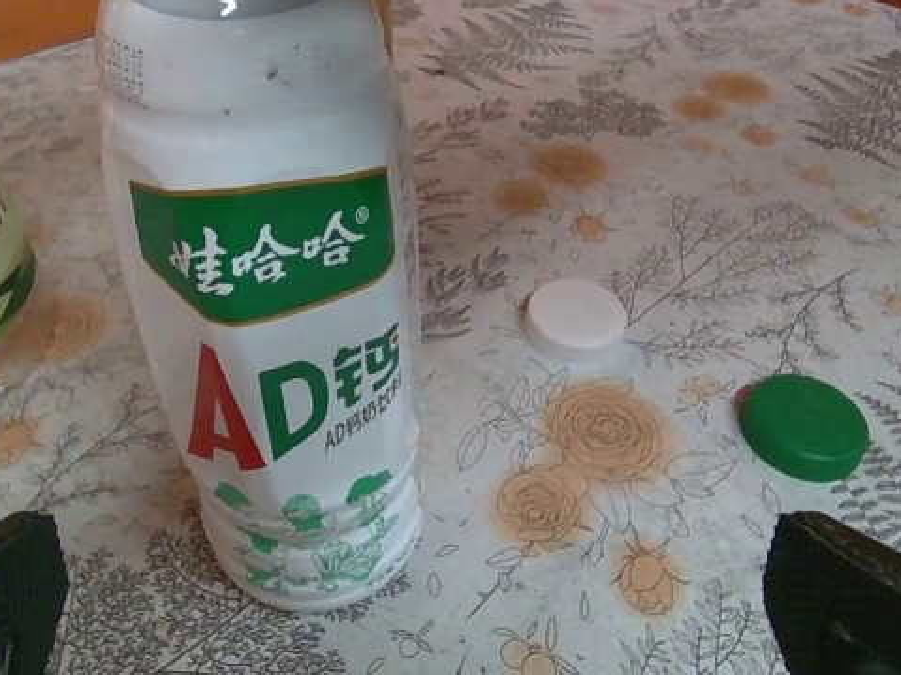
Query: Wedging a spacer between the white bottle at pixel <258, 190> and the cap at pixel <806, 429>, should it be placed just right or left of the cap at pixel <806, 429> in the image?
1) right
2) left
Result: 2)
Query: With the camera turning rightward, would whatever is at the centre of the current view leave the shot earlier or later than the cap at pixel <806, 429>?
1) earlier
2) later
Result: 1)
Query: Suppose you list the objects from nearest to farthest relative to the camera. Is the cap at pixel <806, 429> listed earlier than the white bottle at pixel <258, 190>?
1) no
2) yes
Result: 1)
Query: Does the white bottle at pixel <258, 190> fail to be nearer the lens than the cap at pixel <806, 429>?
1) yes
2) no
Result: 2)
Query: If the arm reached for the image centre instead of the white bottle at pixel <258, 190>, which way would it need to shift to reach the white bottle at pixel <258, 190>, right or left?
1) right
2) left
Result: 2)
